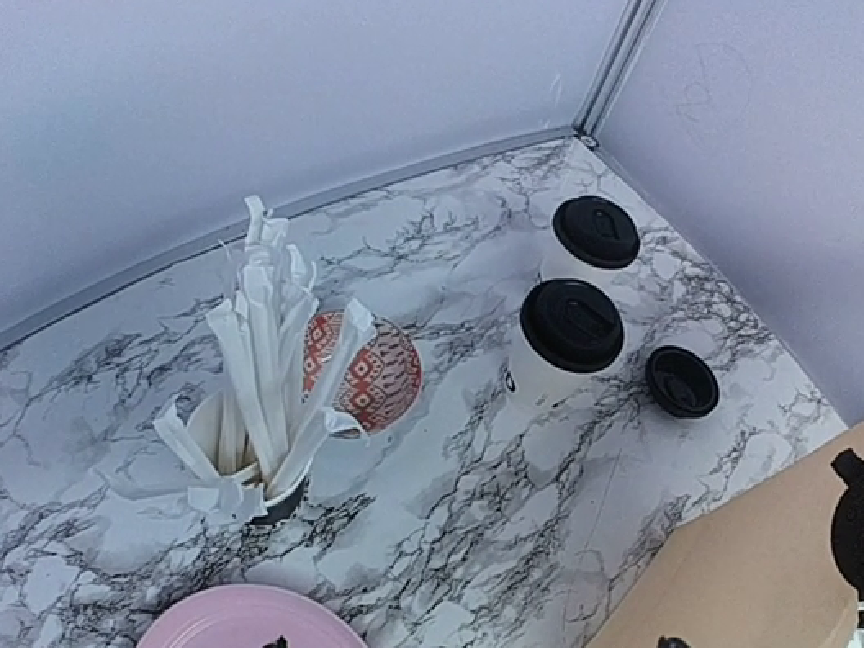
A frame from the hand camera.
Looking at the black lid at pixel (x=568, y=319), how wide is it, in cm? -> 8.3cm.
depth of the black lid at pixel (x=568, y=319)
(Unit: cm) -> 43.0cm.
